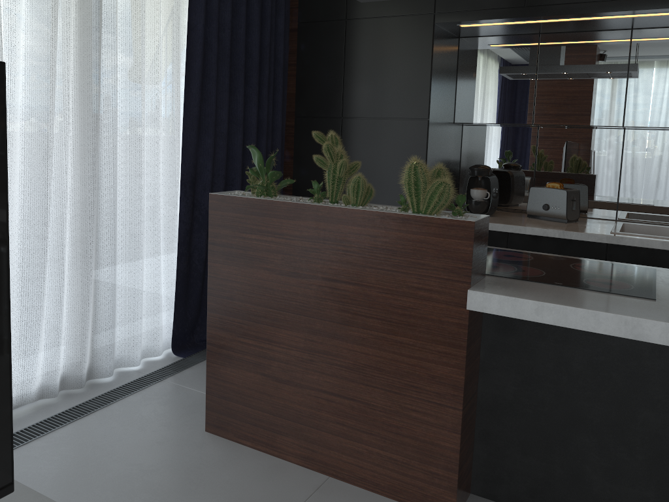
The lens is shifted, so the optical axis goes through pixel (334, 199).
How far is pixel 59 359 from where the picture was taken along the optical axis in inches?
99.3

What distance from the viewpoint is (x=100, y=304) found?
2.72 metres

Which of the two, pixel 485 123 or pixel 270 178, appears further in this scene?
pixel 485 123

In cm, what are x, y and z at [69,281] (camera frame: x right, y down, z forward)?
(-119, 37, 259)

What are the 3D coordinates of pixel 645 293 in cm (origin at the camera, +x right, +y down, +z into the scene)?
(95, 28, 175)

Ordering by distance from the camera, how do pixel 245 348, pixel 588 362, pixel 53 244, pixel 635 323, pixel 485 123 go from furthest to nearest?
1. pixel 485 123
2. pixel 53 244
3. pixel 245 348
4. pixel 588 362
5. pixel 635 323

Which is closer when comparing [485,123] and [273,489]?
[273,489]

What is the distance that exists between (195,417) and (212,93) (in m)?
1.66

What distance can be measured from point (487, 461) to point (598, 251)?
1459 millimetres

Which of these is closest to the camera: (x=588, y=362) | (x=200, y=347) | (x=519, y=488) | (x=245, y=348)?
(x=588, y=362)

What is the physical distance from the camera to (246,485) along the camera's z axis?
1.98m

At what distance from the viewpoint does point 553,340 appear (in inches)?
71.3

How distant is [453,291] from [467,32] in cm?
224

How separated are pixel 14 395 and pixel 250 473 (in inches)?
42.5

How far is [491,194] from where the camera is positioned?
3.46 m

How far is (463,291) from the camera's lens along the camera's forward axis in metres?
1.76

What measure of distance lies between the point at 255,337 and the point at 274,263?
305 mm

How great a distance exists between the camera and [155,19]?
284 centimetres

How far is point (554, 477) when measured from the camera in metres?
1.84

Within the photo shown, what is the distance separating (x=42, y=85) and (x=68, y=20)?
314mm

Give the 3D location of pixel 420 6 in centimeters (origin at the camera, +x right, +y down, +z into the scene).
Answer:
(50, -111, 333)

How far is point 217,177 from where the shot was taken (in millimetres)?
3279

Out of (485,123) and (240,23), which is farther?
(485,123)
